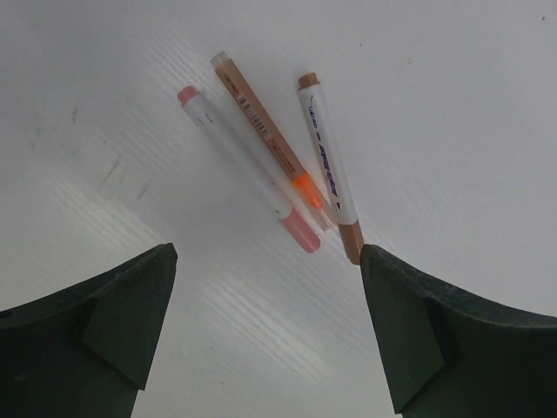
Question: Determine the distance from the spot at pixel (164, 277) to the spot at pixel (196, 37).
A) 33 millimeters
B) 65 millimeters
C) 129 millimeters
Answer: C

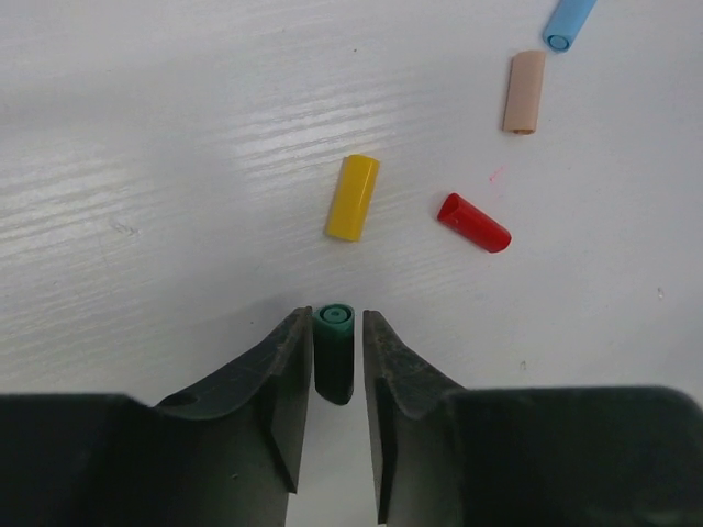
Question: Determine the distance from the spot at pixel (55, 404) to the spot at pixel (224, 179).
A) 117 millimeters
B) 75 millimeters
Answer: A

